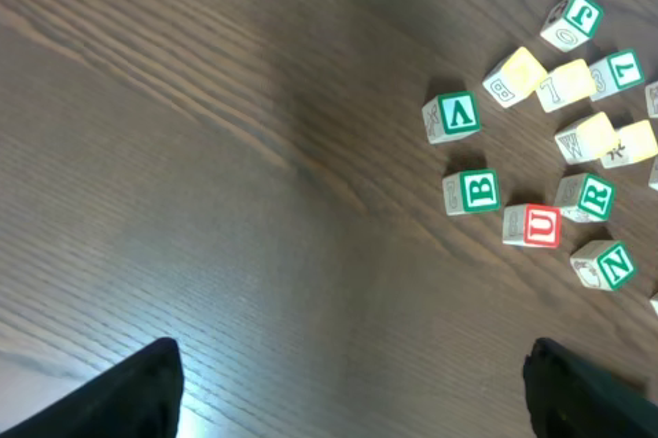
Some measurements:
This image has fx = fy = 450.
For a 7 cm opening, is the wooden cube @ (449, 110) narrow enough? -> Yep.
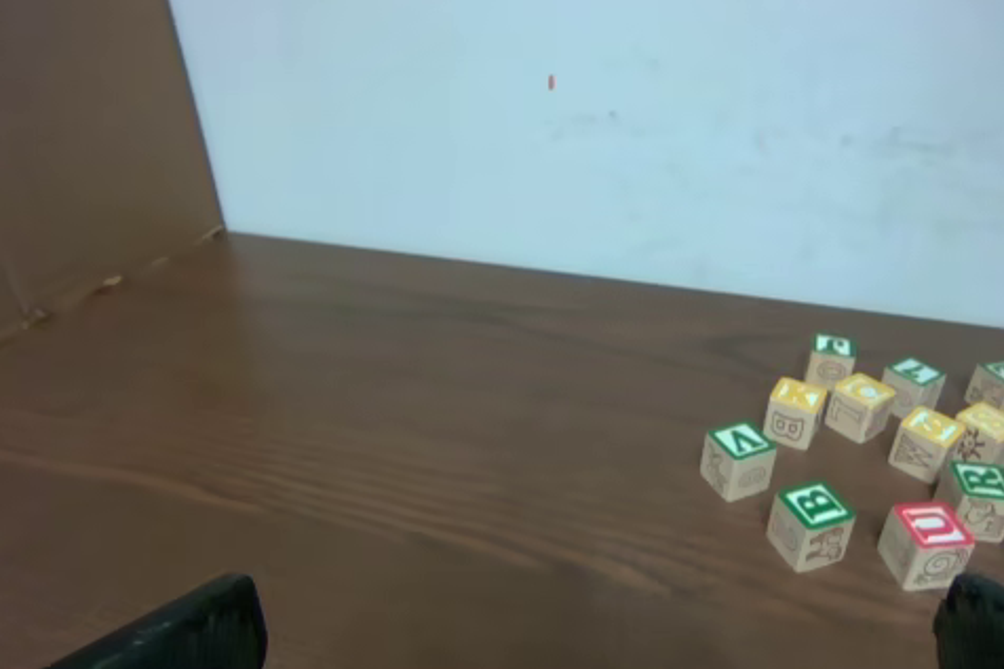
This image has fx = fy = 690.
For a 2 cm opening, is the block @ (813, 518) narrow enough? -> Nope.
